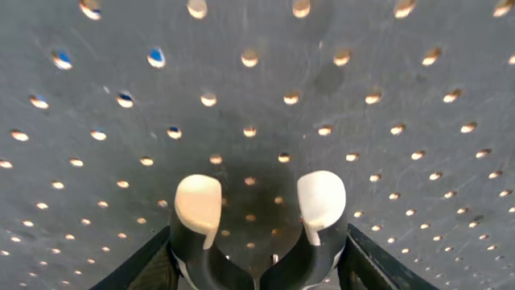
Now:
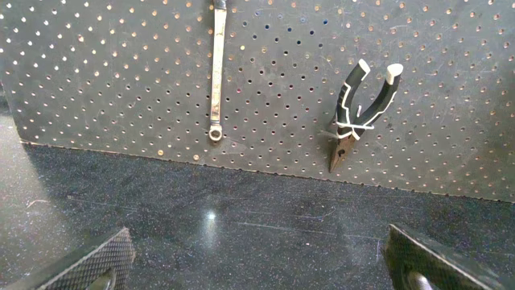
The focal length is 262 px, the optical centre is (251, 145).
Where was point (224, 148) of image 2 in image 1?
out of view
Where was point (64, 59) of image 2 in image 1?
out of view
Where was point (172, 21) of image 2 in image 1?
out of view
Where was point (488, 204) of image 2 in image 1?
out of view
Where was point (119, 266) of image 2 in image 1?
on the gripper
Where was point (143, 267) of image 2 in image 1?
out of view
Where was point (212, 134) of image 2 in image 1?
out of view
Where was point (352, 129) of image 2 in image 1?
out of view
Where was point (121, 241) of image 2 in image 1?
on the gripper
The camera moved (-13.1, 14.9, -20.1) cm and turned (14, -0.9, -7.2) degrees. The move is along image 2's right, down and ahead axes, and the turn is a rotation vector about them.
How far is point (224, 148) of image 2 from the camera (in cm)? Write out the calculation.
Match in image 1: out of view, so can't triangulate
Depth ≈ 37.1 cm
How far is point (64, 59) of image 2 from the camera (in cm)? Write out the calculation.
Match in image 1: out of view, so can't triangulate
Depth ≈ 32.6 cm
